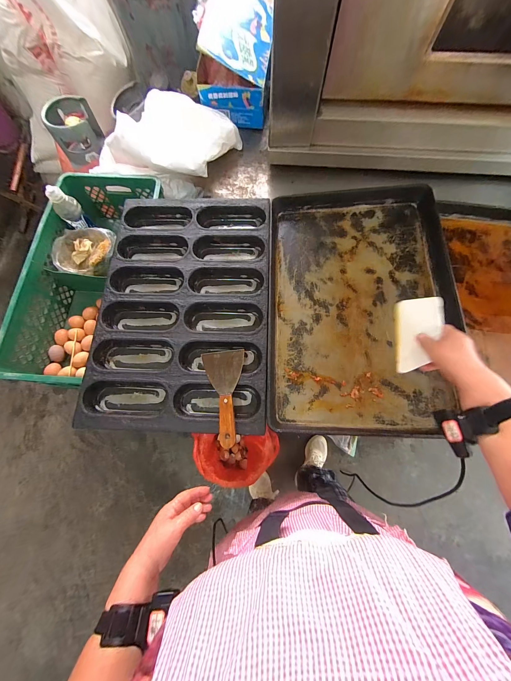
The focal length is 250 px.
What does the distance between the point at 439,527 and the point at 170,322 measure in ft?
4.643

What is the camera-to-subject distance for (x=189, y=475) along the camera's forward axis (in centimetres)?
118.6

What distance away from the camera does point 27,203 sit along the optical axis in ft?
5.166

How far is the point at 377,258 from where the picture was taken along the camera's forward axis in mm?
630

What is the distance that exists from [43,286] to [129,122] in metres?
0.584

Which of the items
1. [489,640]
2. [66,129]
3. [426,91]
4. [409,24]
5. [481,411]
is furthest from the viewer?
[66,129]

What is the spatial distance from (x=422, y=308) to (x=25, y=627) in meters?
1.810

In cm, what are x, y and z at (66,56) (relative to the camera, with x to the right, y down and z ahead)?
(-81.1, -122.2, 106.5)

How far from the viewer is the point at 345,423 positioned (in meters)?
0.521

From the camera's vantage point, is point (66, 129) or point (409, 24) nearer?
point (409, 24)

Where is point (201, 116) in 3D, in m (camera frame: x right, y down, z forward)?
(-0.173, -0.715, 0.790)

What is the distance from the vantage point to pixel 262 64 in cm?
74.8

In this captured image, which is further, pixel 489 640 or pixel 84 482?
pixel 84 482

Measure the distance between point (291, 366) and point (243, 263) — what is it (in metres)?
0.279

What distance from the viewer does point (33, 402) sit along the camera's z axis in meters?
1.292

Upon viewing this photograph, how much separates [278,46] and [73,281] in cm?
85.5

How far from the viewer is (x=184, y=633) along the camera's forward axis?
0.214 metres

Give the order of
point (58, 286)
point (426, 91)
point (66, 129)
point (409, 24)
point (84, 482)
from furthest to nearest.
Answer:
point (84, 482)
point (66, 129)
point (58, 286)
point (426, 91)
point (409, 24)

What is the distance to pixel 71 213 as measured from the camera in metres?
0.785

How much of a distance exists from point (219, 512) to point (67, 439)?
82.1 centimetres

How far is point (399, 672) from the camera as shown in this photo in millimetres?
154

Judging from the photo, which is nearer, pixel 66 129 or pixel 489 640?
pixel 489 640

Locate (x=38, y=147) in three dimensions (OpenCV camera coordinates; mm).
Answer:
(-1288, -1141, 1467)
